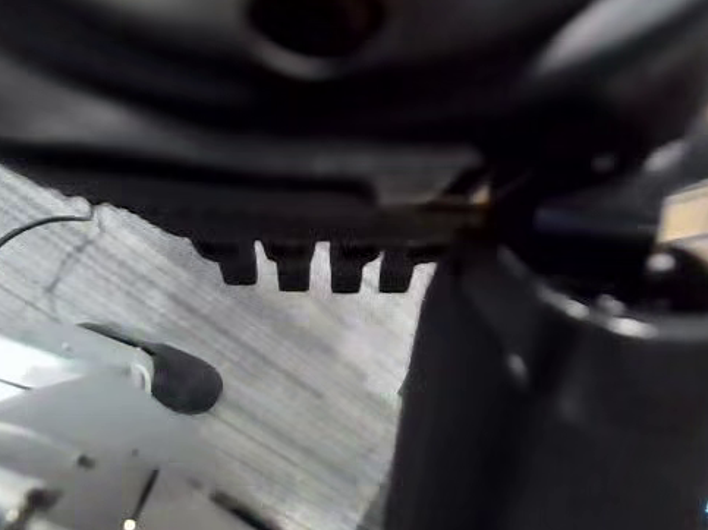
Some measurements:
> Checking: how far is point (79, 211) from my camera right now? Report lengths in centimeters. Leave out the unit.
54.8
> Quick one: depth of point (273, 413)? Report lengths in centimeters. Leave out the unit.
61.3
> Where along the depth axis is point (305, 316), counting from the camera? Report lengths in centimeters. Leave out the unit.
65.8
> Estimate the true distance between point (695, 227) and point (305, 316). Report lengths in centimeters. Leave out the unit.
52.6
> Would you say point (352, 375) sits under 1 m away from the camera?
yes
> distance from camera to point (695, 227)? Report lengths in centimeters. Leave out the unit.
59.2
